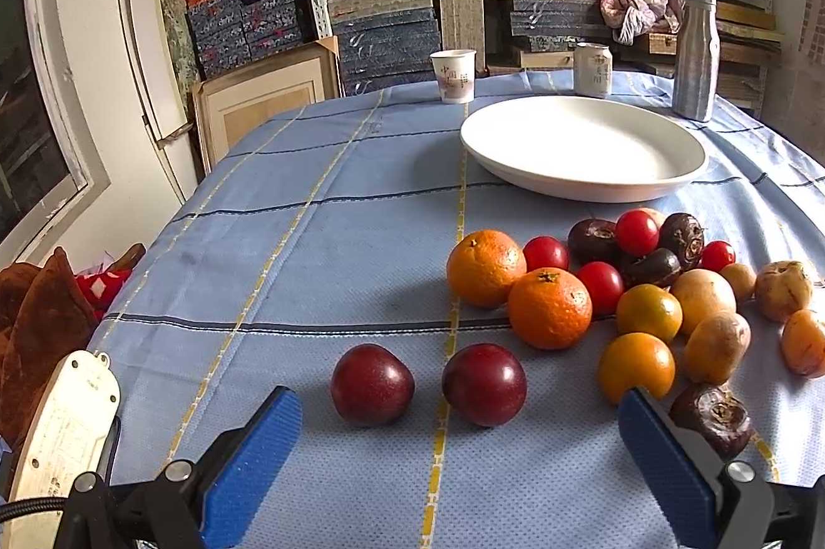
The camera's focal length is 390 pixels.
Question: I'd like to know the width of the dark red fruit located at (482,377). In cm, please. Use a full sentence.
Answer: A grasp on the dark red fruit located at (482,377) requires a jaw opening of about 3.8 cm.

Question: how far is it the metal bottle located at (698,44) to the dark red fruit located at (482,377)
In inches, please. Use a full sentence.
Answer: Measured point to point, the metal bottle located at (698,44) and the dark red fruit located at (482,377) are 22.5 in apart.

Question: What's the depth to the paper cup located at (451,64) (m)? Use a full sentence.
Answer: The paper cup located at (451,64) has a depth from the camera of 0.517 m.

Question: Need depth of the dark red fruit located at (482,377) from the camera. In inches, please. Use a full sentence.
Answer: The dark red fruit located at (482,377) sits 6.4 in from the camera.

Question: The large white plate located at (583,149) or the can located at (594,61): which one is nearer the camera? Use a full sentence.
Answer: Between the can located at (594,61) and the large white plate located at (583,149), the nearer to the camera turns out to be the large white plate.

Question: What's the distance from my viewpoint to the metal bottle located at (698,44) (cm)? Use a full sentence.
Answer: The metal bottle located at (698,44) appears at a camera distance of 40.1 cm.

